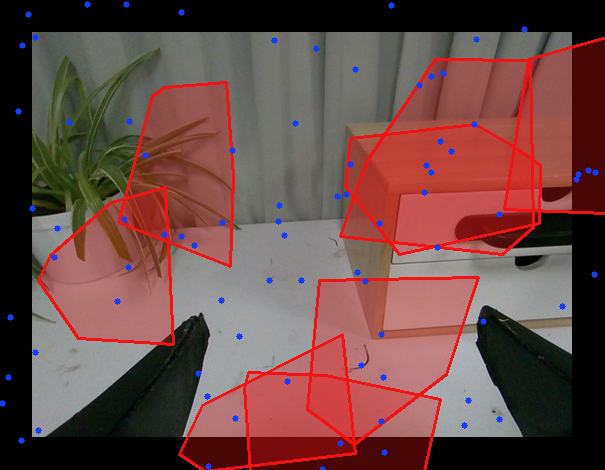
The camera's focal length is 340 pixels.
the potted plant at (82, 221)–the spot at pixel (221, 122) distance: 282 millimeters
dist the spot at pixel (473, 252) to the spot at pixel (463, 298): 63 millimeters
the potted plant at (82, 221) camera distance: 392 millimeters
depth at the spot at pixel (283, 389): 364 millimeters
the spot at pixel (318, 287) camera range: 511 millimeters
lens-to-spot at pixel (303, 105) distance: 567 millimeters
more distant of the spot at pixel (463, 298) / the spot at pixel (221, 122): The spot at pixel (221, 122)
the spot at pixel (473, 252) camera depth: 353 millimeters
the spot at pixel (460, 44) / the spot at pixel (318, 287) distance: 422 millimeters
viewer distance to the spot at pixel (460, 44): 500 millimeters
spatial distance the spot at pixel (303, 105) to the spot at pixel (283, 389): 438 millimeters
